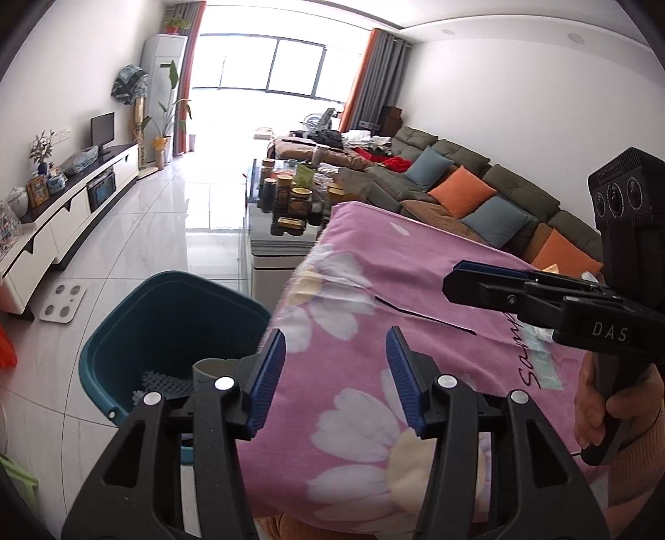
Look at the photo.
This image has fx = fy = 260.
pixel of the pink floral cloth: x=395, y=291
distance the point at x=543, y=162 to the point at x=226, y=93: 464 centimeters
